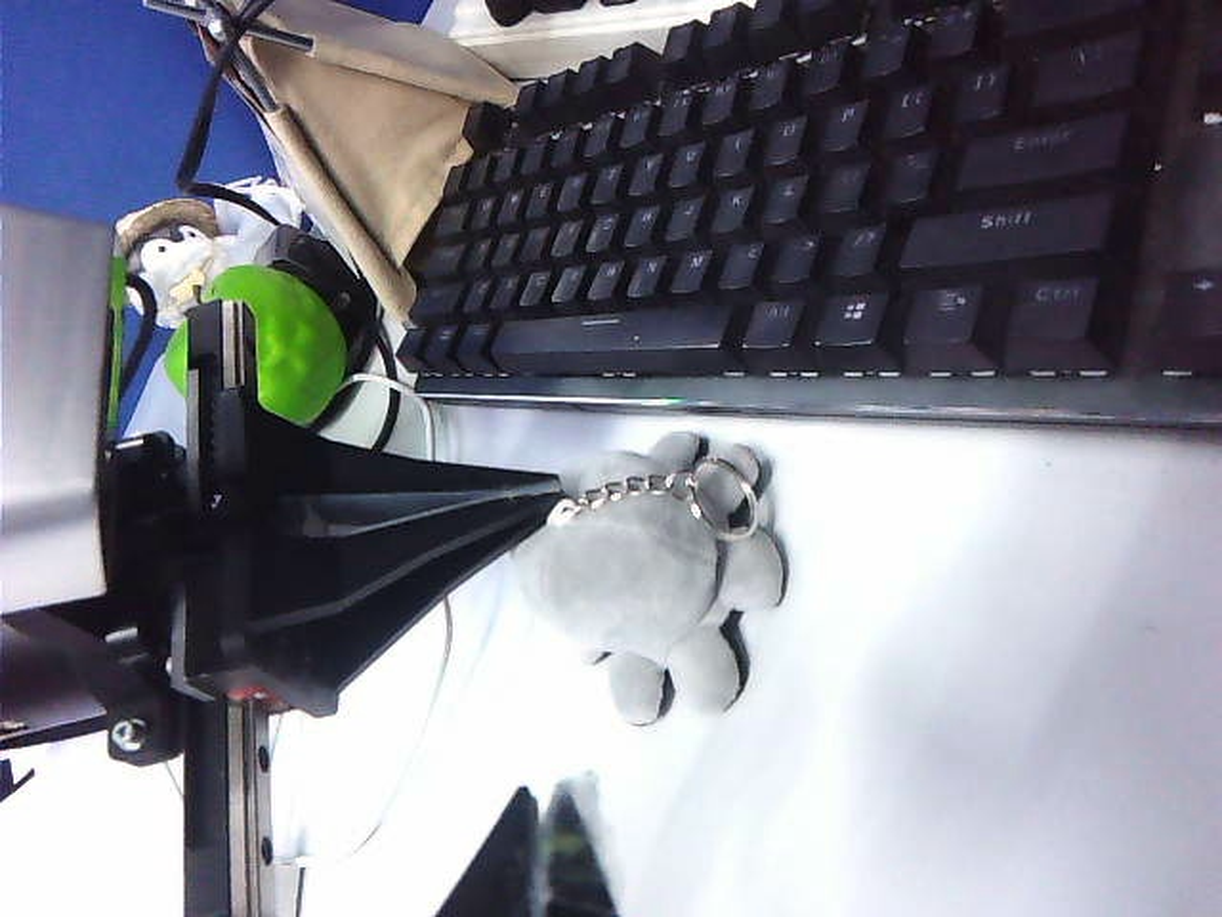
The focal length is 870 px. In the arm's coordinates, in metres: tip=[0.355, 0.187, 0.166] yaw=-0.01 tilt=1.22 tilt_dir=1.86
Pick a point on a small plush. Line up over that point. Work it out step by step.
Small plush: pixel (634, 574)
Where the gripper would land: (984, 907)
Offset right in the image ~ -0.062 m
Offset up in the image ~ 0.075 m
Image right, in the arm's axes = (cos(yaw), sin(yaw)) = (cos(-0.01), sin(-0.01)) = (1.000, -0.010)
Image up, in the arm's axes = (-sin(yaw), cos(yaw)) = (0.010, 1.000)
Move = offset right * image right + offset up * image up = -0.062 * (1.000, -0.010) + 0.075 * (0.010, 1.000) = (-0.061, 0.076) m
Target = tip + move = (0.355, 0.187) + (-0.061, 0.076) = (0.294, 0.263) m
Distance to move = sqrt((-0.061)**2 + 0.076**2) = 0.097 m
Lined up before the move (within 0.02 m)? 0.097 >= 0.02, so no
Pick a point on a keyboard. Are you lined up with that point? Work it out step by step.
Keyboard: pixel (902, 209)
Where the gripper would land: (984, 907)
Offset right in the image ~ 0.027 m (measured in the arm's xy plane; from this camera angle, the point appears left of the landing spot)
Offset up in the image ~ 0.149 m
Image right, in the arm's axes = (cos(yaw), sin(yaw)) = (cos(-0.01), sin(-0.01)) = (1.000, -0.010)
Image up, in the arm's axes = (-sin(yaw), cos(yaw)) = (0.010, 1.000)
Move = offset right * image right + offset up * image up = 0.027 * (1.000, -0.010) + 0.149 * (0.010, 1.000) = (0.028, 0.149) m
Target = tip + move = (0.355, 0.187) + (0.028, 0.149) = (0.383, 0.336) m
Distance to move = sqrt(0.028**2 + 0.149**2) = 0.152 m
Lined up (within 0.02 m)? 0.152 >= 0.02, so no
